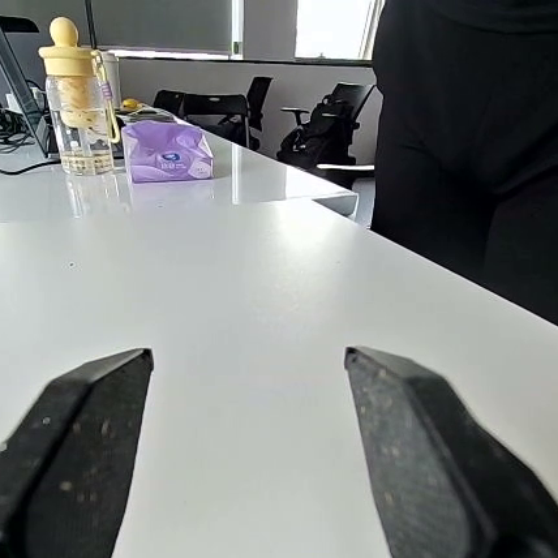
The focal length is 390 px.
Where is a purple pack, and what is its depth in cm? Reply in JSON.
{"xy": [163, 150], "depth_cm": 55.8}
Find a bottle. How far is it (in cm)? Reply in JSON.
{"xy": [80, 98], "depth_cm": 54.2}
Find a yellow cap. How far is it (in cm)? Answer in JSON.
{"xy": [65, 59], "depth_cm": 51.2}
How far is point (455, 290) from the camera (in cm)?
29.7
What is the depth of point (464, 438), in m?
0.060
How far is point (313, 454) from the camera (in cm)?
16.6
